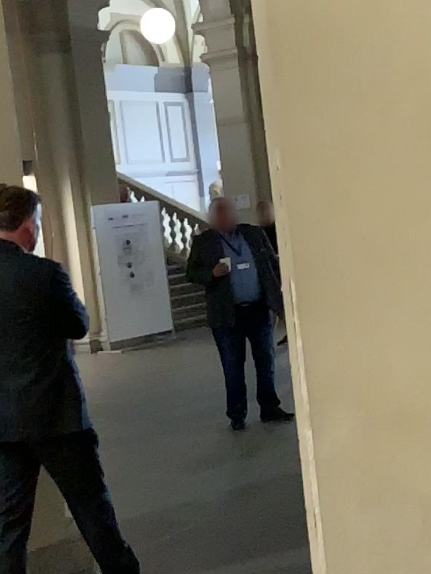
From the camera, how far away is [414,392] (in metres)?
3.25

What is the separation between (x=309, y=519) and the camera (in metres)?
3.53

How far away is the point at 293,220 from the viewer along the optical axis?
3.46 m

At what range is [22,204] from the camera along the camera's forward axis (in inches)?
176

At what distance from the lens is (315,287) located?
11.2ft

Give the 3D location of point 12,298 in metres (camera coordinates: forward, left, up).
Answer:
(4.36, 0.74, -0.04)

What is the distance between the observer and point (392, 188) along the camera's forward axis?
3216 mm

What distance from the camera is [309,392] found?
347 cm

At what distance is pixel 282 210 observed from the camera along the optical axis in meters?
3.48

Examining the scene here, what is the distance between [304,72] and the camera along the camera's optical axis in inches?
134
